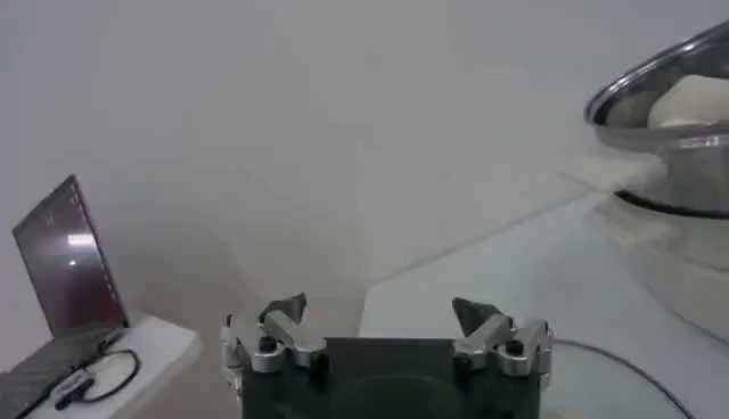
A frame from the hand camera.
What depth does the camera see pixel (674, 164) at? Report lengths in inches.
11.0 in

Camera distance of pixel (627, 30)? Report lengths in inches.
22.2 in

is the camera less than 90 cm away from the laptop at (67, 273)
yes

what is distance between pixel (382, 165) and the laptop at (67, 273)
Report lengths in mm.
617 mm

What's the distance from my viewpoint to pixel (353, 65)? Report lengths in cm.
64.4 cm

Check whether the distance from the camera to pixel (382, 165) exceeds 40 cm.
yes

